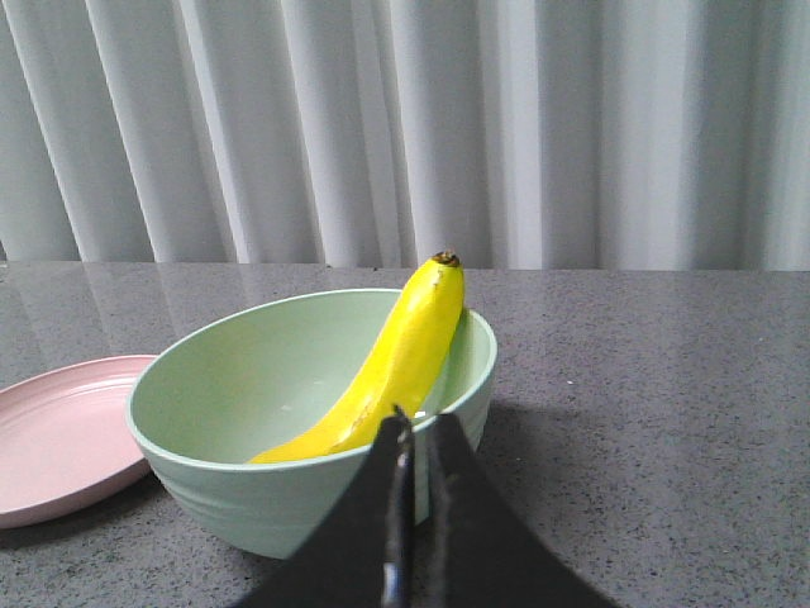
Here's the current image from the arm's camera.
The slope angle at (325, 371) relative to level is 62°.
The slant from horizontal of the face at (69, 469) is 1°.
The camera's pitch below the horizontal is 22°.
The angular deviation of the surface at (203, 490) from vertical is 11°.
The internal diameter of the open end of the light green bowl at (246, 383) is 191 mm.
